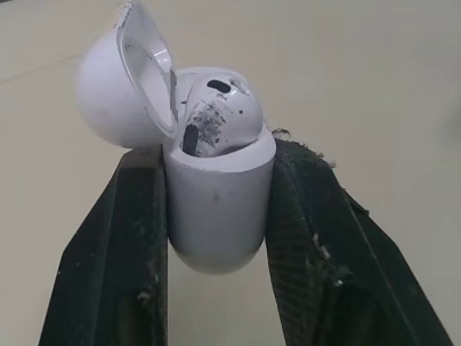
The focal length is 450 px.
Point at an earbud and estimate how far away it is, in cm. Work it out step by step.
Location: (224, 114)
Endpoints: (185, 115), (261, 115)
Apparent size = 261 - 185 = 76 px
Real size ~ 1.3 cm
Depth = focal length * real size / apparent size = 450 * 1.3 / 76 = 7.7 cm
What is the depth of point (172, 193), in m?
0.077
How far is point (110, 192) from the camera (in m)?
0.071
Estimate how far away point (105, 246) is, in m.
0.064
